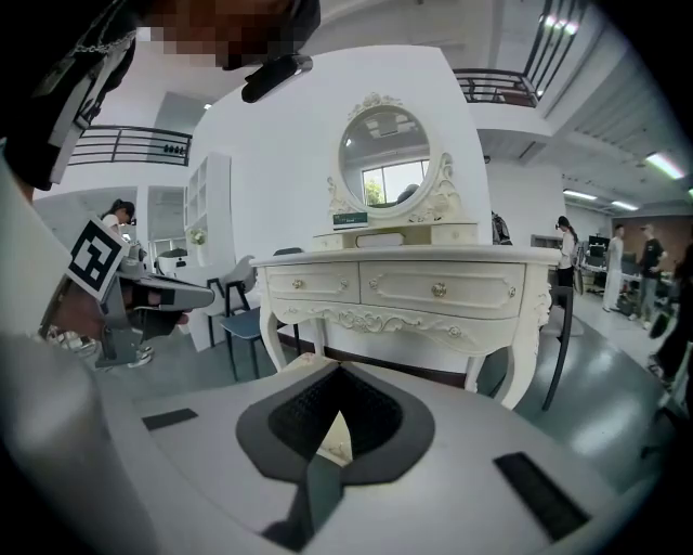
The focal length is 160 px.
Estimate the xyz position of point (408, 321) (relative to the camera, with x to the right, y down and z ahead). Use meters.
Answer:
(0.152, 0.098, 0.368)

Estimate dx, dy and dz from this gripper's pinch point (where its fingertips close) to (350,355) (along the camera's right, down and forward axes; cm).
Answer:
(4.2, 42.0, 87.5)

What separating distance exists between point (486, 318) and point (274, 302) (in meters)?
0.643

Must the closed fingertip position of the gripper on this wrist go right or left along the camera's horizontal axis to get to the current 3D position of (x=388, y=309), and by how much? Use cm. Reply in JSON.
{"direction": "right", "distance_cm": 11.5}

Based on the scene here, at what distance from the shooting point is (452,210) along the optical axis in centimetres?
55.7

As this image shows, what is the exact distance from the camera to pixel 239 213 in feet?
4.082

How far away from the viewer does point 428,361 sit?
76.1cm

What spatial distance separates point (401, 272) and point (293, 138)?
1.131 meters

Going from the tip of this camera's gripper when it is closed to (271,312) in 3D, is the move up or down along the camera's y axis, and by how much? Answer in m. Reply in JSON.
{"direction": "down", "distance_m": 0.080}

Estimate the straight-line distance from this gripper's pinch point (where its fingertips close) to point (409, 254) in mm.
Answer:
287

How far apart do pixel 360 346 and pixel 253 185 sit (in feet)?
4.660

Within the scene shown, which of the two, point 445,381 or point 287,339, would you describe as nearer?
point 445,381

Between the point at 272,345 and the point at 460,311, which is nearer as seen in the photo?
the point at 460,311

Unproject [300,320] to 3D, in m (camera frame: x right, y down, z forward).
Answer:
(-0.150, 0.136, 0.535)

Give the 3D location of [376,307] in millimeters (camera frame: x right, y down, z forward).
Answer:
(81, 70, 413)

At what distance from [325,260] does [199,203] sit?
174.2 centimetres

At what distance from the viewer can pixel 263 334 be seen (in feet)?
2.171

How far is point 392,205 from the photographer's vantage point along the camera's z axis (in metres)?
0.679

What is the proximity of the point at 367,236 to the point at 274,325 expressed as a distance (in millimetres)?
535

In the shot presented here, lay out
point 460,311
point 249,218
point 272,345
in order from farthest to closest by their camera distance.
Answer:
point 249,218, point 272,345, point 460,311

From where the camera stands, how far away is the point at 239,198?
1.216 metres

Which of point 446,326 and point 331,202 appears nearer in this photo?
point 446,326

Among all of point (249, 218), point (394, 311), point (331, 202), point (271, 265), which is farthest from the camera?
point (249, 218)

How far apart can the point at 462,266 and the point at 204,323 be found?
1.737 m

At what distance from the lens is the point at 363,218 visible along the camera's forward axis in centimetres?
67.0

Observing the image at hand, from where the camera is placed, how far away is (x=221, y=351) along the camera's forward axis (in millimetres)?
1121

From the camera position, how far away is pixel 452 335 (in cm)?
31.5
